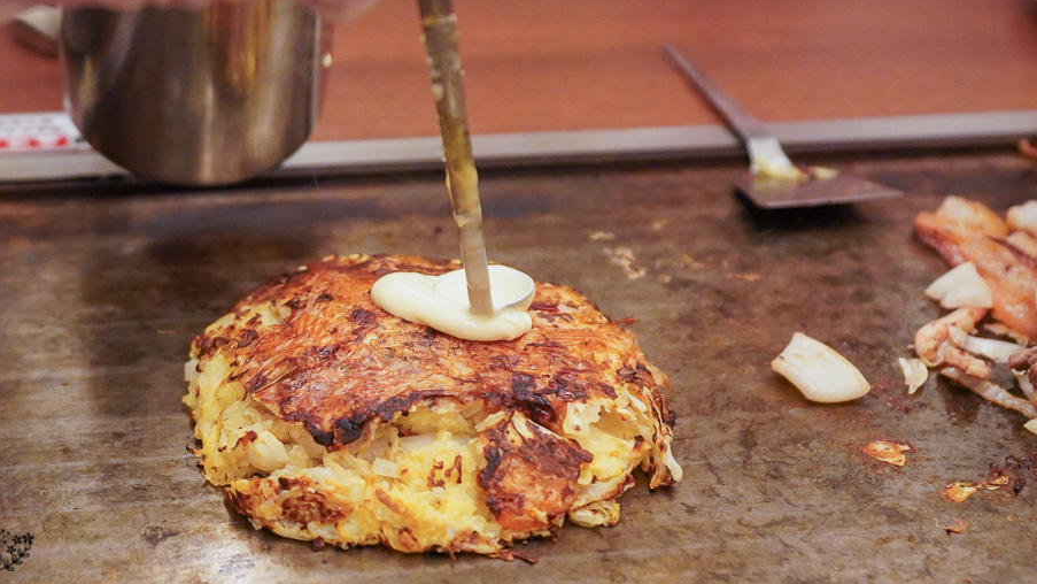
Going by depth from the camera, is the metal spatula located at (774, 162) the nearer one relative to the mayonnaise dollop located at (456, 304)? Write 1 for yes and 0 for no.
0
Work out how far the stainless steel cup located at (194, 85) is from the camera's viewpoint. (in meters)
It's roughly 0.591 meters from the lens.
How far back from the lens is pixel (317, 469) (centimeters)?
That's 52.3 centimeters.
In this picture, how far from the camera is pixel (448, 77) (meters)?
Maybe 0.509 meters.
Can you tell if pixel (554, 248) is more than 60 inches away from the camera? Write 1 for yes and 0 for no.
0
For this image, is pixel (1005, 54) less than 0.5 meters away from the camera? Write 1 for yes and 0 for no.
0
